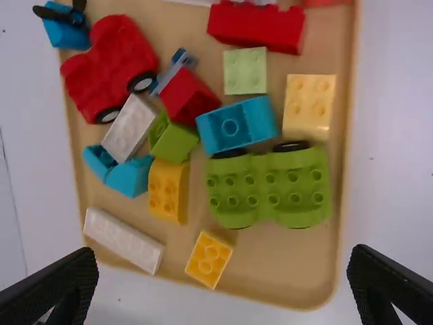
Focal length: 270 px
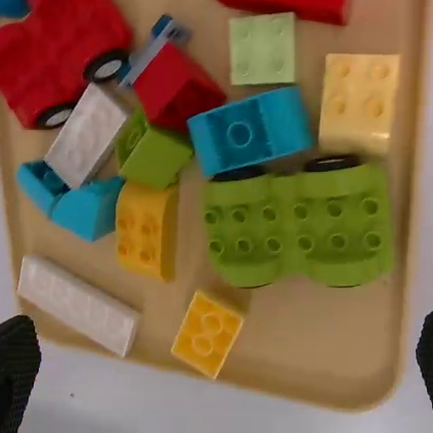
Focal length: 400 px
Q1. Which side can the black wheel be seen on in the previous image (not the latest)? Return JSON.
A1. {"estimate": "left"}

